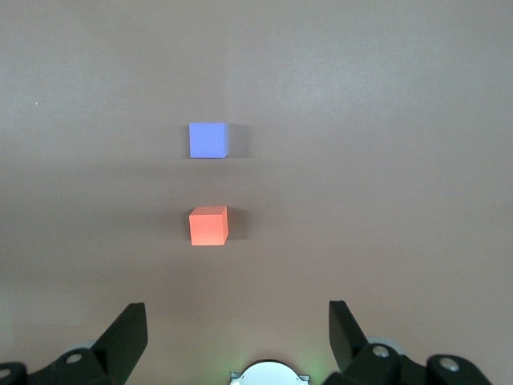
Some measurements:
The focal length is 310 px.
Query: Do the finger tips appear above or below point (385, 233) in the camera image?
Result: below
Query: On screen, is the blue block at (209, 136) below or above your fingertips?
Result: above
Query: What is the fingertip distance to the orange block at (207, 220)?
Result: about 16.6 inches
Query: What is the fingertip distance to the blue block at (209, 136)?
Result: about 16.2 inches
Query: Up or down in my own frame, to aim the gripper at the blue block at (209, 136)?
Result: up
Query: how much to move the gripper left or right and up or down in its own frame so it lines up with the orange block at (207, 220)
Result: 3.2 inches to the left, 1.5 inches down
